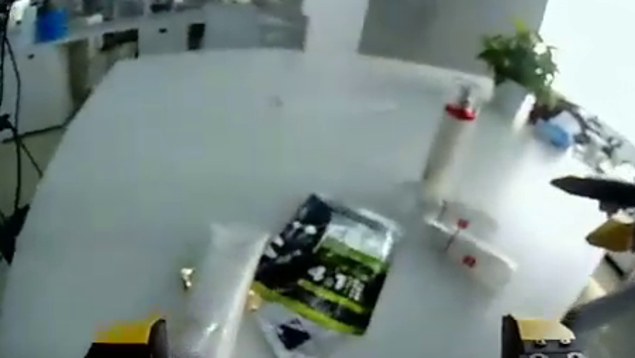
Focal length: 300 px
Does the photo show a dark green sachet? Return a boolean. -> True
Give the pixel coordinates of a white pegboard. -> This image doesn't seem to have a white pegboard in it.
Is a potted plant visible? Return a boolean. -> True
